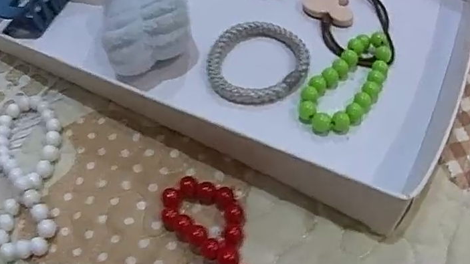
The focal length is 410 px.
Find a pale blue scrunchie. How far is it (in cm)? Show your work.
Position in the image: (148, 22)
Edges: (103, 26), (188, 14)
Size in pixels = sqrt((188 - 103)^2 + (26 - 14)^2) = 86 px
Physical size: about 4.6 cm
Depth = focal length * physical size / size in pixels = 410 * 4.6 / 86 = 21.9 cm
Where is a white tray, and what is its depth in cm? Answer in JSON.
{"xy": [374, 170], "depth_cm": 17.8}
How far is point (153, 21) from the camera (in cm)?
20.5
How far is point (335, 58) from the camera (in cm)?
21.6
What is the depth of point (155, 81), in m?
0.233
